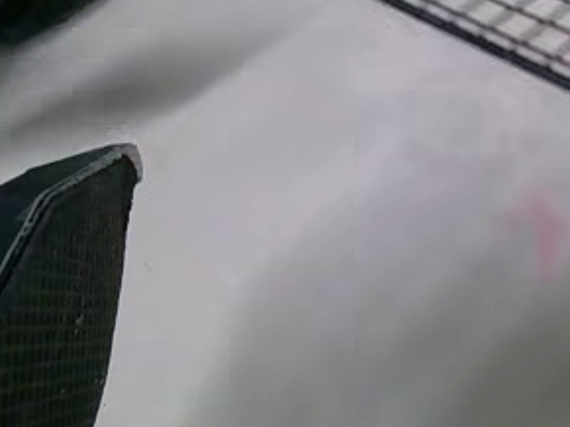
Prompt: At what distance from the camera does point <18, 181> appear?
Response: 8.4 cm.

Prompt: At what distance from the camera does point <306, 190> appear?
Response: 20.1 cm.

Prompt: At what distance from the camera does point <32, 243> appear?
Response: 7.3 cm.

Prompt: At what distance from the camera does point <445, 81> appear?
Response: 21.5 cm.

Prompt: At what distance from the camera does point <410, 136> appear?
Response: 20.4 cm.

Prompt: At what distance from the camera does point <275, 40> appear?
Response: 24.6 cm.

